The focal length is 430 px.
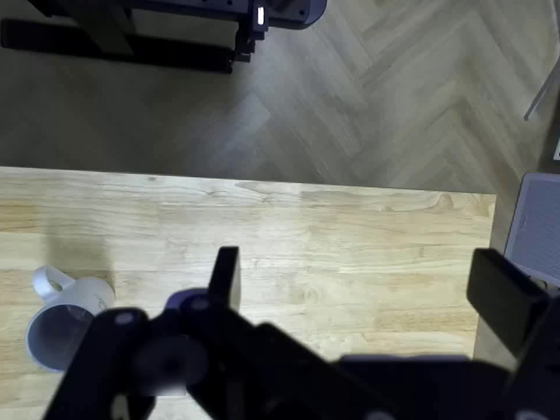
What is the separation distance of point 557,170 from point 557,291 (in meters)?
0.46

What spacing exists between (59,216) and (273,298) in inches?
12.95

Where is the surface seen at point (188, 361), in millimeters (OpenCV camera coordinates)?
(-24, 41, 114)

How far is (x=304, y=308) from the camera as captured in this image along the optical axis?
2.231ft

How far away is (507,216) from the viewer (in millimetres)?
1551

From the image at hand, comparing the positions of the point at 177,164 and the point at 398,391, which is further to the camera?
the point at 177,164

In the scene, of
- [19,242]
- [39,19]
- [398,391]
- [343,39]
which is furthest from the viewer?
[343,39]

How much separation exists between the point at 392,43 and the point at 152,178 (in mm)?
1044

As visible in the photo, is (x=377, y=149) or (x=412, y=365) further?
(x=377, y=149)

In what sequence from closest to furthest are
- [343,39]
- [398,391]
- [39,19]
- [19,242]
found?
[398,391] < [19,242] < [39,19] < [343,39]

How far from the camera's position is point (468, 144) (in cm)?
147.1

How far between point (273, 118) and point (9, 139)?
2.441 feet

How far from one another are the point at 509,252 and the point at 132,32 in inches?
56.20

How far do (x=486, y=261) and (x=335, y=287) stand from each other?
0.55 metres

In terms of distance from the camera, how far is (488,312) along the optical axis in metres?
0.15

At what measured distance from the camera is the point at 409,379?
9.1 centimetres

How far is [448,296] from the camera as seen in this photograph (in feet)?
2.41

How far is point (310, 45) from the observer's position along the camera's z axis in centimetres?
130.4

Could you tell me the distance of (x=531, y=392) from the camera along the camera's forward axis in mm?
76

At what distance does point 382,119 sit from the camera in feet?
4.55

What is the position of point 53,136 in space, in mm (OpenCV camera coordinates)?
(-636, -207, 1198)

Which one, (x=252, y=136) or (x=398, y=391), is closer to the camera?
(x=398, y=391)

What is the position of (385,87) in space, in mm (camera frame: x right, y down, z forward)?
(337, -392, 1375)
